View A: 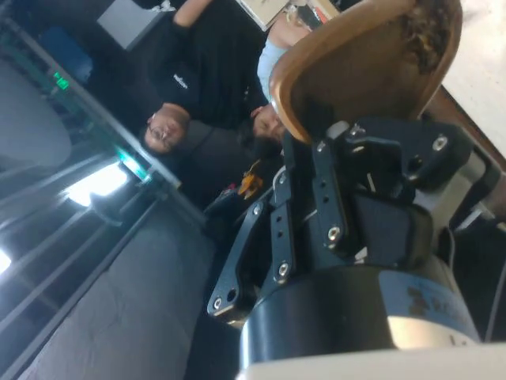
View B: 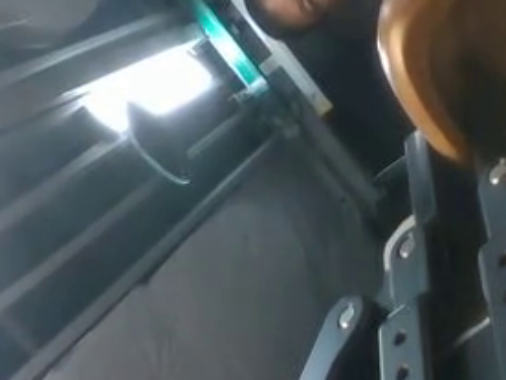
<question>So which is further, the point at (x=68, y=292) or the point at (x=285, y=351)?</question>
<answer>the point at (x=285, y=351)</answer>
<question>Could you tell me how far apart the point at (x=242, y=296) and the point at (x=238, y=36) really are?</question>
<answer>141 centimetres</answer>
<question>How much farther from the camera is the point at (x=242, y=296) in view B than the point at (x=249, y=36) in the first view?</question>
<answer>134 centimetres</answer>
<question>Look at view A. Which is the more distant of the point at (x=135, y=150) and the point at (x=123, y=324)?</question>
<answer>the point at (x=135, y=150)</answer>
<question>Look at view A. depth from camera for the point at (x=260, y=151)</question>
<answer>191 centimetres</answer>
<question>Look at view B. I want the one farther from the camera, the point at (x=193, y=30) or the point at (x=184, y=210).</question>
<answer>the point at (x=193, y=30)</answer>
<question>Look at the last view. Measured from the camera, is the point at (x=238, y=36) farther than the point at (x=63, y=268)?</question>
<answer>yes</answer>
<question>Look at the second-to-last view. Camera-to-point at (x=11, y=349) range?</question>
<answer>206 centimetres</answer>
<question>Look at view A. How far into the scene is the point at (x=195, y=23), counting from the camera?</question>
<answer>213 centimetres</answer>
